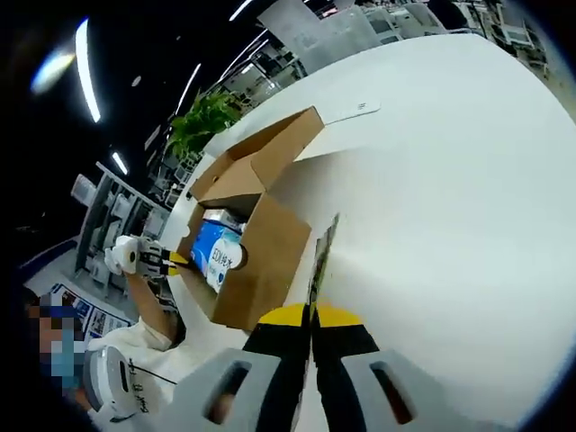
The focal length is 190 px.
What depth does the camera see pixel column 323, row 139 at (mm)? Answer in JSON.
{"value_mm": 355}
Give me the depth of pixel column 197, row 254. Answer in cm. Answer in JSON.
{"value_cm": 33.6}
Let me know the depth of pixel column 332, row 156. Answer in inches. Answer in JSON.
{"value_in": 12.1}
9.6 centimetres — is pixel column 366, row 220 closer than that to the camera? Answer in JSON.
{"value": false}
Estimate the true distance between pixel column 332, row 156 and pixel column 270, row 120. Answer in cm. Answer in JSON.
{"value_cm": 51.4}
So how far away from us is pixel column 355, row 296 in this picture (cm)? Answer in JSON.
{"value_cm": 17.5}
